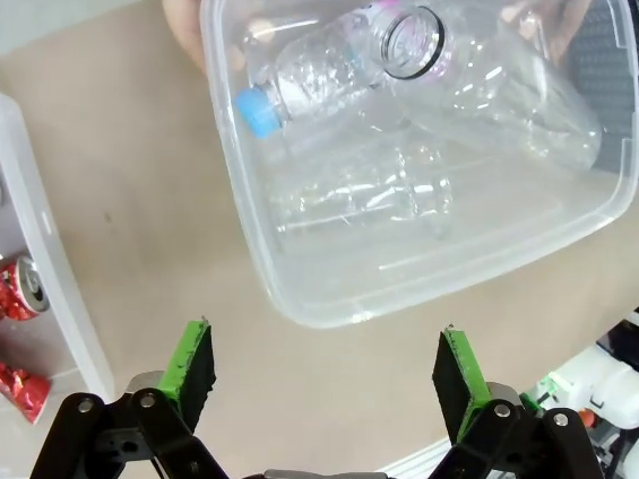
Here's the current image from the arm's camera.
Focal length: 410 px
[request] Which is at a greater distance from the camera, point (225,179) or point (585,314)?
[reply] point (585,314)
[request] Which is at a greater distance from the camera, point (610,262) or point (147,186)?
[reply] point (610,262)
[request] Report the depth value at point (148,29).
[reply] 29.2 centimetres
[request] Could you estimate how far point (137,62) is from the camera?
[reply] 29.7 centimetres
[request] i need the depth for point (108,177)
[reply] 31.3 centimetres
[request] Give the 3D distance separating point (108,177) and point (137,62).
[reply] 10.1 centimetres
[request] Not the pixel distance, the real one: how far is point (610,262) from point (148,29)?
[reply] 69.8 centimetres
